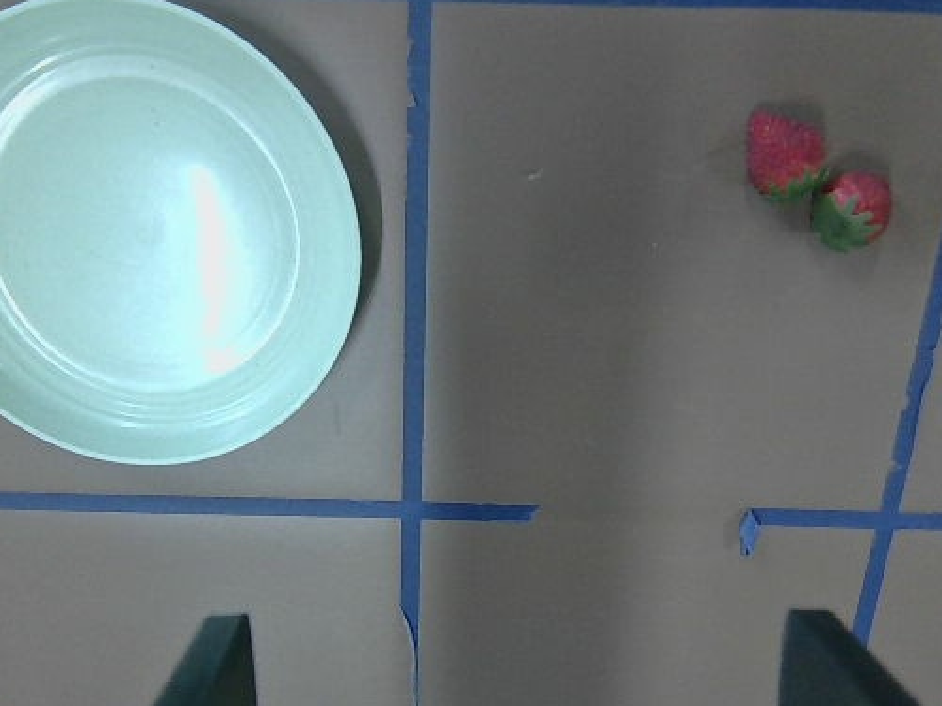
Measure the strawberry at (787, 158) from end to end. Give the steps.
Physical span ≈ 3.4 cm
Endpoints: (787, 117), (787, 200)
Span in pixels = 200 - 117 = 83 px
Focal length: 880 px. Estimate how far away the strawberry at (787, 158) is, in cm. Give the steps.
Depth = focal length · physical span / span in pixels = 880 · 3.4 / 83 = 36.0 cm
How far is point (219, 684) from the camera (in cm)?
12.4
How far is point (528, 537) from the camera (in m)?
0.448
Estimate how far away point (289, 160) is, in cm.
37.2
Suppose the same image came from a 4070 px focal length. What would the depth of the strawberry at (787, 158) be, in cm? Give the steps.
Depth = focal length · physical span / span in pixels = 4070 · 3.4 / 83 = 166.7 cm
